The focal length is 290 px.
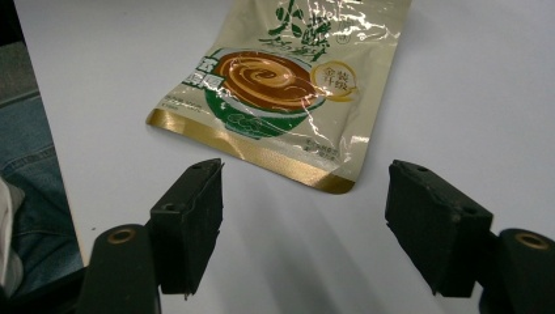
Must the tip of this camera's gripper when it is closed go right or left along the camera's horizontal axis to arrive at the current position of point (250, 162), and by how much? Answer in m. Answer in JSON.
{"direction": "left", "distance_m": 0.023}

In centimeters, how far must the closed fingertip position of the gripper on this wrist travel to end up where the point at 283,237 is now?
4.0

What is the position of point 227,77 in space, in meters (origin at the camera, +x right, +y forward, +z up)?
(-0.031, 0.178, 0.049)

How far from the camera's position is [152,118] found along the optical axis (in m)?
0.172

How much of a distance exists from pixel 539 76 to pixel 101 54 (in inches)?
11.78

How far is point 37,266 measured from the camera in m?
0.244

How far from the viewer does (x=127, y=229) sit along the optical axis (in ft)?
0.223

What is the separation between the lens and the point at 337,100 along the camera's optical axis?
0.170m

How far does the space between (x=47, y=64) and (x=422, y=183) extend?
254mm

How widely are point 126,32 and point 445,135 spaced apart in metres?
0.238

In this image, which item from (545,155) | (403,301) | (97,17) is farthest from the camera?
(97,17)

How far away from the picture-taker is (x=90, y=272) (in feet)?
0.181

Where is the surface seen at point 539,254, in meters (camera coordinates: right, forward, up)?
(0.053, 0.057, -0.020)

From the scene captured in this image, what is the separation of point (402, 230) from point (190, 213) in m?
0.063

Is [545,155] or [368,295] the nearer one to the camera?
[368,295]

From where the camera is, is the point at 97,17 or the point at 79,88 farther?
the point at 97,17

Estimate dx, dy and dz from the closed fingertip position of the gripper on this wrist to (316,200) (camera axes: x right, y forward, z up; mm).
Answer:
(11, 32, -16)

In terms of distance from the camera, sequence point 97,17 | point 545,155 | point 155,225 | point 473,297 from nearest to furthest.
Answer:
point 155,225 → point 473,297 → point 545,155 → point 97,17

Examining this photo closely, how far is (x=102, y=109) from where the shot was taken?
18.2 centimetres

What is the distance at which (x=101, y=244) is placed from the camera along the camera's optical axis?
6.3cm

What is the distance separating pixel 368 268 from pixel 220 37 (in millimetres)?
181

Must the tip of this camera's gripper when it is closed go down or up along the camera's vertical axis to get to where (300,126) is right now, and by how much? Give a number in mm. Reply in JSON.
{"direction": "up", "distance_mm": 24}

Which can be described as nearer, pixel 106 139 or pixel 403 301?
pixel 403 301

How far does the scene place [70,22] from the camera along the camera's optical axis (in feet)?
0.752

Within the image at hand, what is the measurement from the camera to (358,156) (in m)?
0.154

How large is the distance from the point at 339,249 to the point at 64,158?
0.160 meters

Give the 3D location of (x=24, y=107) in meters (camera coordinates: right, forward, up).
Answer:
(-0.291, 0.325, 0.056)
